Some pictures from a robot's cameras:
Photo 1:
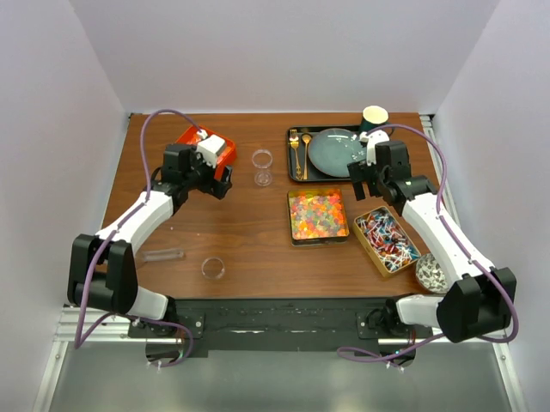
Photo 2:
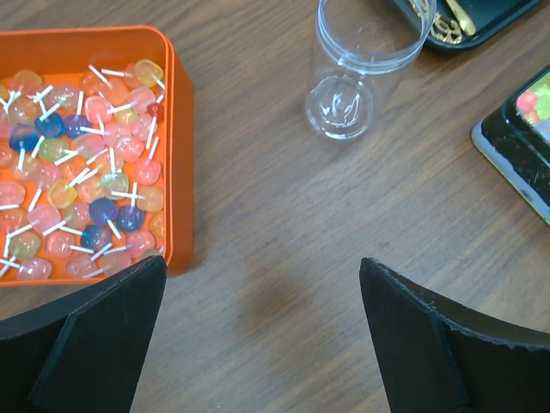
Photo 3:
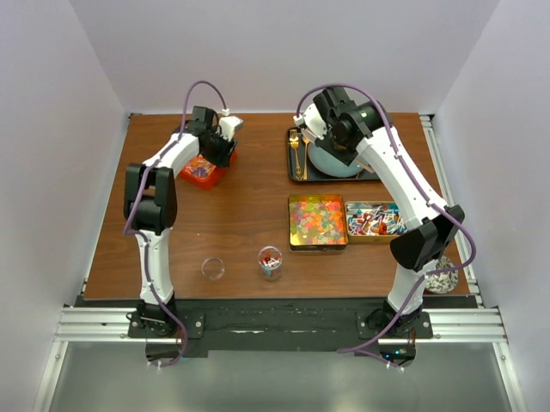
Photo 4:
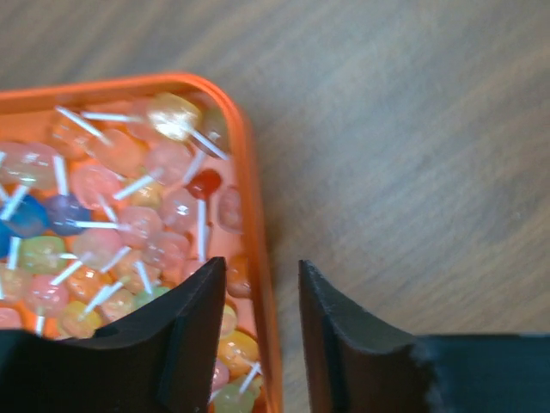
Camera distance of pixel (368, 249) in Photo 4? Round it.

0.18m

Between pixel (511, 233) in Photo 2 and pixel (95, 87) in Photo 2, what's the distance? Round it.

0.37m

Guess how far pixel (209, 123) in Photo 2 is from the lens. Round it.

0.29m

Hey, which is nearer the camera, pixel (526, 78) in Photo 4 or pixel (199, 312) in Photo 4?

pixel (199, 312) in Photo 4

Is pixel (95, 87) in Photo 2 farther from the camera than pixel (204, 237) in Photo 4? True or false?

true

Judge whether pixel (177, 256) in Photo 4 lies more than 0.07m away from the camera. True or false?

true

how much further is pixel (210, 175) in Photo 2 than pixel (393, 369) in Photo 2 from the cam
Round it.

0.18m

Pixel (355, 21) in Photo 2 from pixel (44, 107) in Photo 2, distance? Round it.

0.28m

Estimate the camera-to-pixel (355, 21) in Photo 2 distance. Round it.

0.31m

